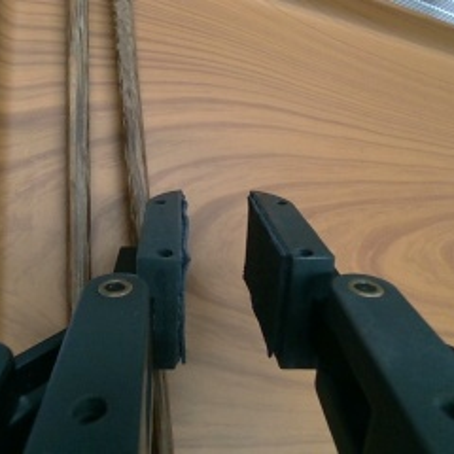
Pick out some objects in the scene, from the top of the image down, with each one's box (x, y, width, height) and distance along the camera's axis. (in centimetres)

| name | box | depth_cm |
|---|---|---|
| brown wooden chopstick | [114, 0, 60, 454] | 13.0 |
| brown wooden chopstick | [68, 0, 23, 314] | 12.2 |

